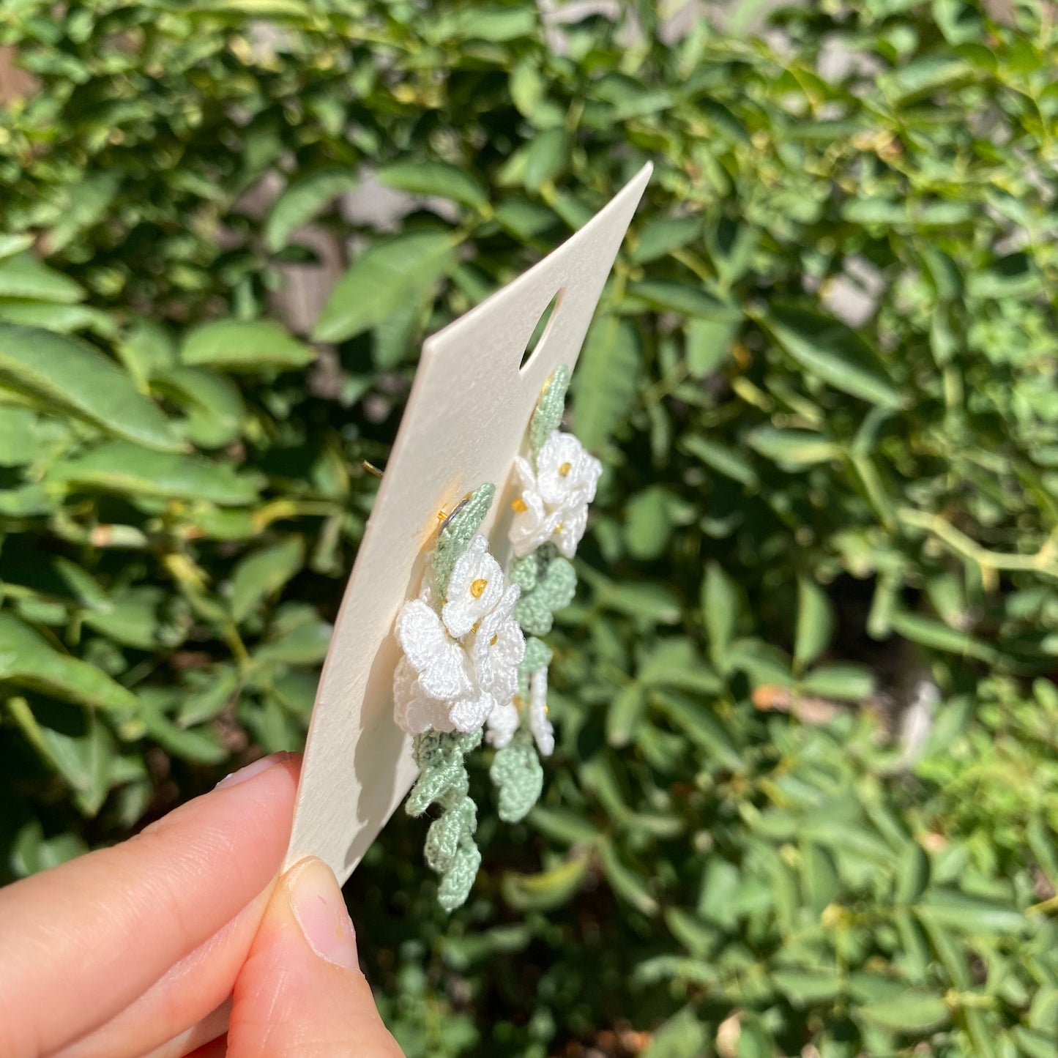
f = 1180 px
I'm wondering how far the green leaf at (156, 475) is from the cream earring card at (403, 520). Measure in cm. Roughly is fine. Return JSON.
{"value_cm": 9}
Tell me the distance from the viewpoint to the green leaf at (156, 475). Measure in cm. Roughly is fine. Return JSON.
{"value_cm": 23}
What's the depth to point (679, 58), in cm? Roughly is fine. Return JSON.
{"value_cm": 30}
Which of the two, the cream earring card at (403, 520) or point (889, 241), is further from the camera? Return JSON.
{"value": "point (889, 241)"}
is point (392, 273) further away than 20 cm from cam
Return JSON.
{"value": true}
